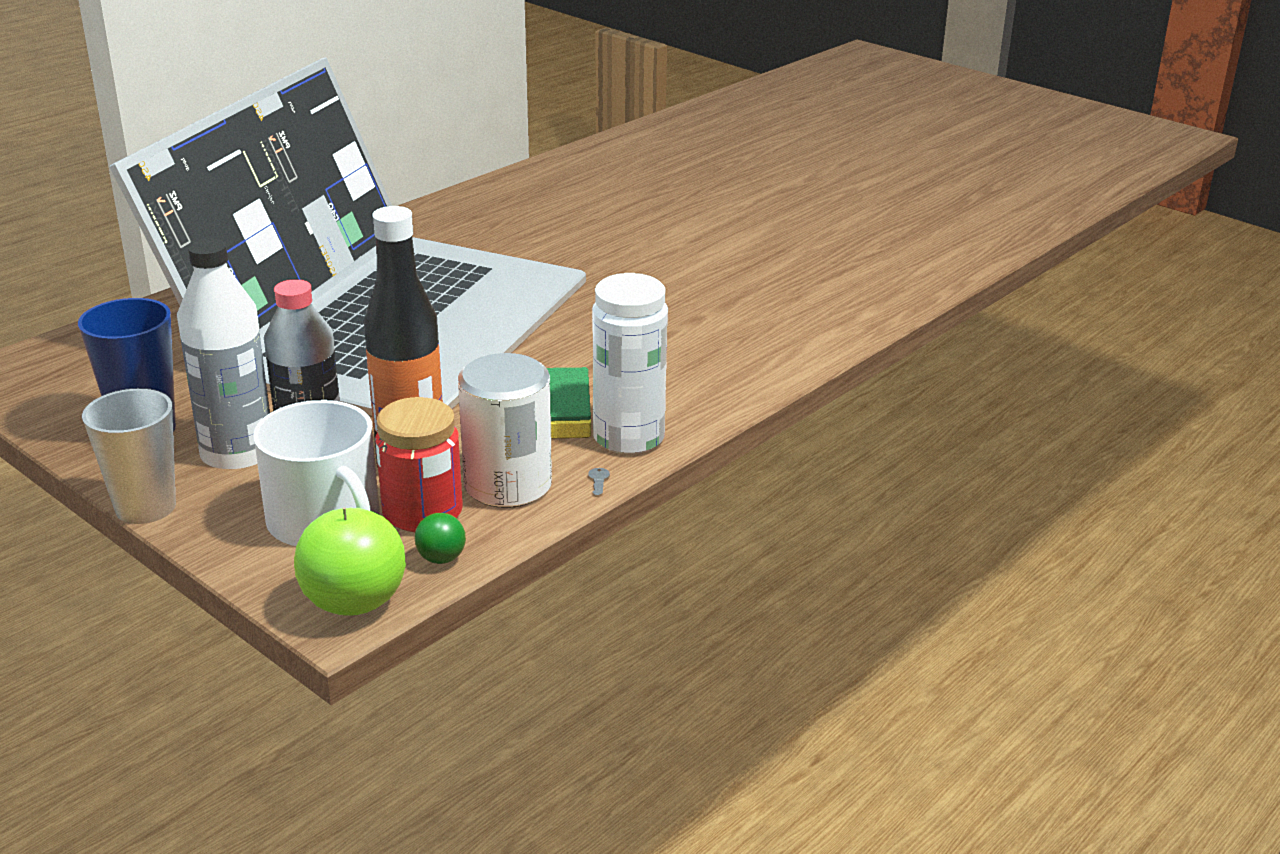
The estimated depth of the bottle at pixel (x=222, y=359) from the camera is 1.25 m.
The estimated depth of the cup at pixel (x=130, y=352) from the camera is 1.28 m.
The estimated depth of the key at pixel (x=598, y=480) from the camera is 1.29 m.
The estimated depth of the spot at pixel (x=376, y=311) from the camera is 1.22 m.
